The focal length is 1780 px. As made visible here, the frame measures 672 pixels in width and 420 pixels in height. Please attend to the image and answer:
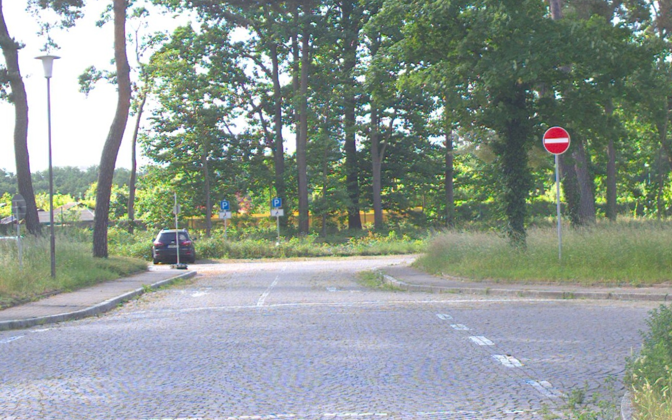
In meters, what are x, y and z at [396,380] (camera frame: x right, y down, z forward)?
(0.56, 1.57, 16.41)

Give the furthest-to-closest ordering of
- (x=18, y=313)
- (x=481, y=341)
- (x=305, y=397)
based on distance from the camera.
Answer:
(x=18, y=313) → (x=481, y=341) → (x=305, y=397)

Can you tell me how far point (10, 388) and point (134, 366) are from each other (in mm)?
2188

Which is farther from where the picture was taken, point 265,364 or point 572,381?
point 265,364

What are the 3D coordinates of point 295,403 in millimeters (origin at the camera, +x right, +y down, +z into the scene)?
(-331, 1581, 14592)

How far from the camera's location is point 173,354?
20.2 m

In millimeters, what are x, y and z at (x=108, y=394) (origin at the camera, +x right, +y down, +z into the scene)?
(-2038, 1644, 15934)

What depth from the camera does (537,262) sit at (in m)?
40.2

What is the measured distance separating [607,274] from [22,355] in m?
18.3

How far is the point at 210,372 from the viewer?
18.0m

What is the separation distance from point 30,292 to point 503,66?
39.7ft

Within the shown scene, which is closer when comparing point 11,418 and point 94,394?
point 11,418

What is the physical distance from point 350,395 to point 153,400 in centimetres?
171

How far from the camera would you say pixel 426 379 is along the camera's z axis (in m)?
16.6

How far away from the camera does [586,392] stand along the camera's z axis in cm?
1504

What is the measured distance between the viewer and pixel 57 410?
14631 mm

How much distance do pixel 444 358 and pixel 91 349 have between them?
187 inches

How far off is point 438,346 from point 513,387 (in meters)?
4.81

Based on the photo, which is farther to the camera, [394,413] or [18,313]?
[18,313]

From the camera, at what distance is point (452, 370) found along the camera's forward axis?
17499mm

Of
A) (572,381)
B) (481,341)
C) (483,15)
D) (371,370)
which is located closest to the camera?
(572,381)

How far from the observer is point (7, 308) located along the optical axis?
32573mm

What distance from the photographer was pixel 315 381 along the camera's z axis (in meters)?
16.6
